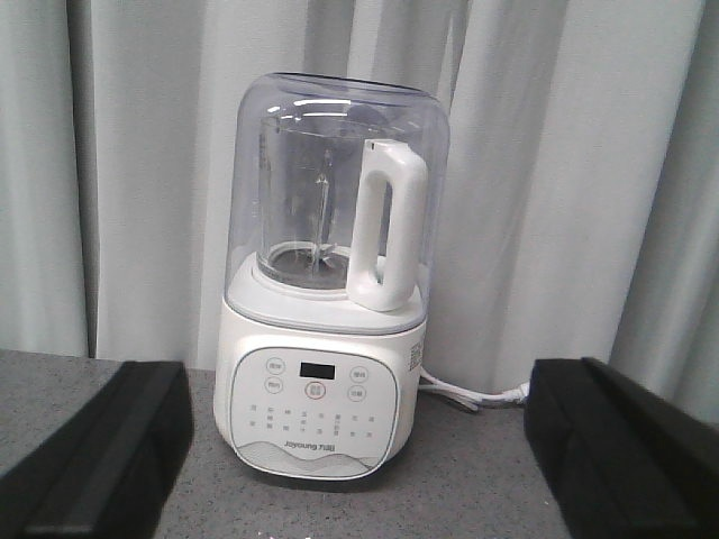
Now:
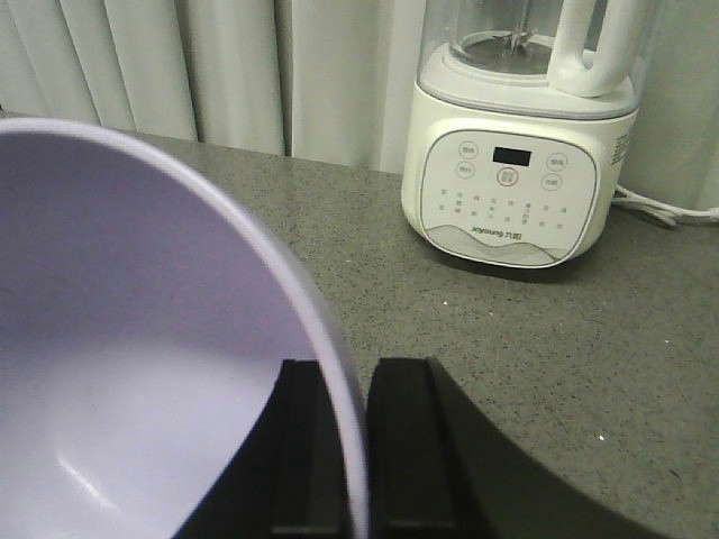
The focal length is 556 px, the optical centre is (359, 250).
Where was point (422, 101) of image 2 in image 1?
[229, 317]
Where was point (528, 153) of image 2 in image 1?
[332, 367]
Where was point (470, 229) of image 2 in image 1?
[283, 444]
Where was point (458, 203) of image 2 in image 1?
[270, 418]
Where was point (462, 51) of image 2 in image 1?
[268, 265]
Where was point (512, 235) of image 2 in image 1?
[326, 447]
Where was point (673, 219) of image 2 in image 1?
[475, 404]
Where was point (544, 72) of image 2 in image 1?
[343, 286]
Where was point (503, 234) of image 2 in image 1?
[317, 446]
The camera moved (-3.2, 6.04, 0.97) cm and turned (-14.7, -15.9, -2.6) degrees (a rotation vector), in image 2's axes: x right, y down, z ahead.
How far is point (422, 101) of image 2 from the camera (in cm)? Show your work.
In image 1: (229, 317)
Lens distortion: small
Without the rotation = (229, 317) rotated by (14.7, 15.9, 2.6) degrees = (387, 170)
Disparity in y = 170 - 101 = 69 px
Pixels from centre = 170 - 250 = -80 px
Depth = (focal length * move down - pixels from centre * move ahead) / disparity = (556 * 6.04 - (-80) * 0.97) / 69 = (3358.24 - (-77.6)) / 69 = 3435.84 / 69 = 49.8 cm
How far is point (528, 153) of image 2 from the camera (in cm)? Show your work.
In image 1: (332, 367)
Lens distortion: small
Without the rotation = (332, 367) rotated by (14.7, 15.9, 2.6) degrees = (486, 225)
Disparity in y = 225 - 153 = 72 px
Pixels from centre = 225 - 250 = -25 px
Depth = (focal length * move down - pixels from centre * move ahead) / disparity = (556 * 6.04 - (-25) * 0.97) / 72 = (3358.24 - (-24.25)) / 72 = 3382.49 / 72 = 47.0 cm
